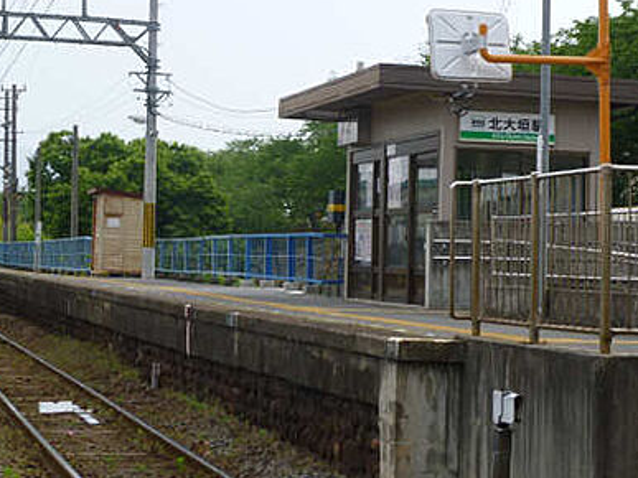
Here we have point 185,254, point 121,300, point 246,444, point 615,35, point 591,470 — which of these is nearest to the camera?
point 591,470

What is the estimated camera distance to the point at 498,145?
16510 millimetres

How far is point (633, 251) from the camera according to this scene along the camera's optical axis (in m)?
7.82

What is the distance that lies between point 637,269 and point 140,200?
110 ft

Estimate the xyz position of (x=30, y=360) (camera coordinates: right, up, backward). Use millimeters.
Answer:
(-5290, -2224, -22735)

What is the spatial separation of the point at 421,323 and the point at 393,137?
19.3 ft

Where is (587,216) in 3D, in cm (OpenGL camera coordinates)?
(170, 14, -795)

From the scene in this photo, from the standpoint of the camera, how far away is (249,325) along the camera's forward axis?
12.7 metres

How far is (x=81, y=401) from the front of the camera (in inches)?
654

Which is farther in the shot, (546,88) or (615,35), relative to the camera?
(615,35)

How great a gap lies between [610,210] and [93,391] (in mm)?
10944

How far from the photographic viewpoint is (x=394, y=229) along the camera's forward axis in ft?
57.7

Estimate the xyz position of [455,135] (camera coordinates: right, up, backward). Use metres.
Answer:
(1.77, 1.33, -16.16)

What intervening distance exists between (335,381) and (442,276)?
5.74m

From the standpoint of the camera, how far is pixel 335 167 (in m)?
76.9

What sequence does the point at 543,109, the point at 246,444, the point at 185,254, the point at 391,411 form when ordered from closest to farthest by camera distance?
the point at 391,411 → the point at 246,444 → the point at 543,109 → the point at 185,254

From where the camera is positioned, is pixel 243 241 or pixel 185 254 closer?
pixel 243 241

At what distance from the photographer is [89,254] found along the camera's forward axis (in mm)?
39845

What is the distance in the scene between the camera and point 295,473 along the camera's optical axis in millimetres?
10704

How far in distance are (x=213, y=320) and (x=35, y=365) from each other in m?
8.77

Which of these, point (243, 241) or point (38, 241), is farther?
point (38, 241)

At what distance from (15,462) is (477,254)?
5225 millimetres

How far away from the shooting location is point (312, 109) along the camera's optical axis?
1965cm
